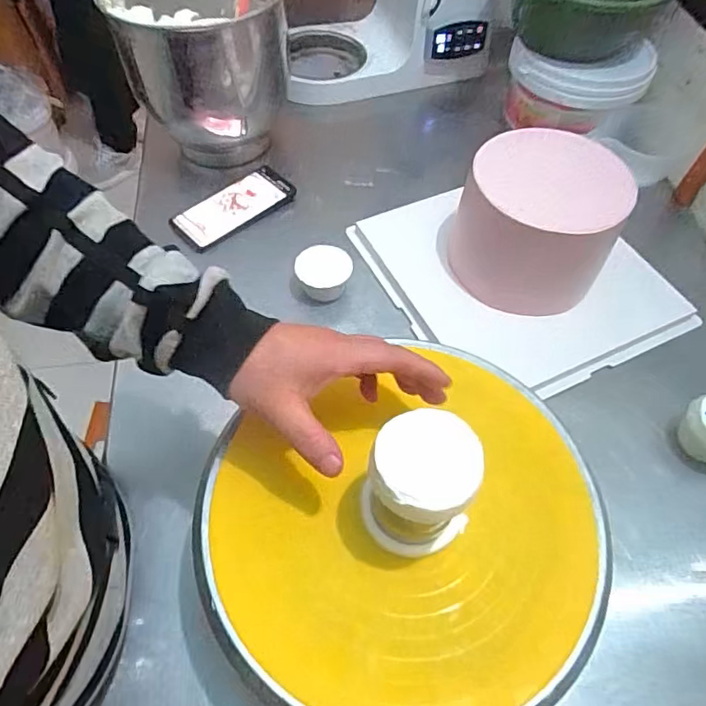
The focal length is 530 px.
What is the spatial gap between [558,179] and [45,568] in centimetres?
55.3

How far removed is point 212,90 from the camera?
0.659 m

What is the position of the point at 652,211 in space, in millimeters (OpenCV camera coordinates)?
(424, -201, 747)

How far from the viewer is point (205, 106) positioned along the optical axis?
67.1 centimetres

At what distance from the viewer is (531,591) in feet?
1.144

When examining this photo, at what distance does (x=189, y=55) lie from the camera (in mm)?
613

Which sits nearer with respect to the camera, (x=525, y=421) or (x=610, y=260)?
(x=525, y=421)

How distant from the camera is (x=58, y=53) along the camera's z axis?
5.504ft

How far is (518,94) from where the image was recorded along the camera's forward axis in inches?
31.58

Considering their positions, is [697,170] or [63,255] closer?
[63,255]

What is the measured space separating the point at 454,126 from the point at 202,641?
0.887 meters

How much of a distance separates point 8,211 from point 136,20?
0.409m

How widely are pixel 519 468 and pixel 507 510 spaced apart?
0.117 feet

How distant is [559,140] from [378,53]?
0.465 meters

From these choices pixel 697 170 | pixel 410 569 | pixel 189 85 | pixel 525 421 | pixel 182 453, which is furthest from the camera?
pixel 697 170

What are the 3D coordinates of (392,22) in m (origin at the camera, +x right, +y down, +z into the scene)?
(0.068, -0.558, 0.906)

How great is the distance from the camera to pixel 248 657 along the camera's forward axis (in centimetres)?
33.0

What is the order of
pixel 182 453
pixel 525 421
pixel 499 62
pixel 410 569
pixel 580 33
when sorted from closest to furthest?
pixel 410 569 < pixel 525 421 < pixel 182 453 < pixel 580 33 < pixel 499 62

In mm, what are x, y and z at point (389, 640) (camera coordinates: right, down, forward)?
(23, 183, 334)

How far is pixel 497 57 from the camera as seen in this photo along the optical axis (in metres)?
0.898

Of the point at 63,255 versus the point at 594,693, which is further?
the point at 594,693

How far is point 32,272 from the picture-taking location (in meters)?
0.318

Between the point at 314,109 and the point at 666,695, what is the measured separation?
2.939 ft
